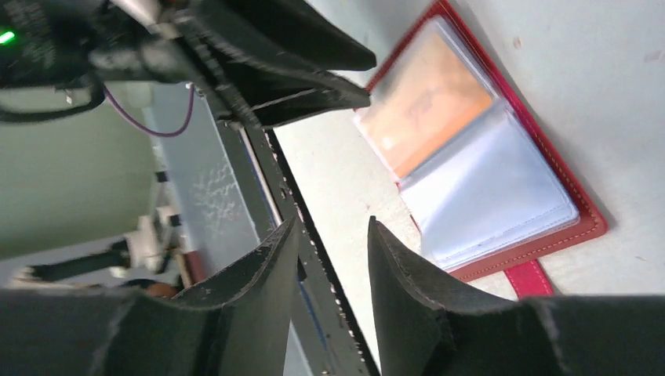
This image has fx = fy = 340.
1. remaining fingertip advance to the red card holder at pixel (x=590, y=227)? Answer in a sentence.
Measured along the approach axis, the fingertips are short of the red card holder by 6 mm.
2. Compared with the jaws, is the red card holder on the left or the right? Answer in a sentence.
In this image, the red card holder sits on the gripper's right.
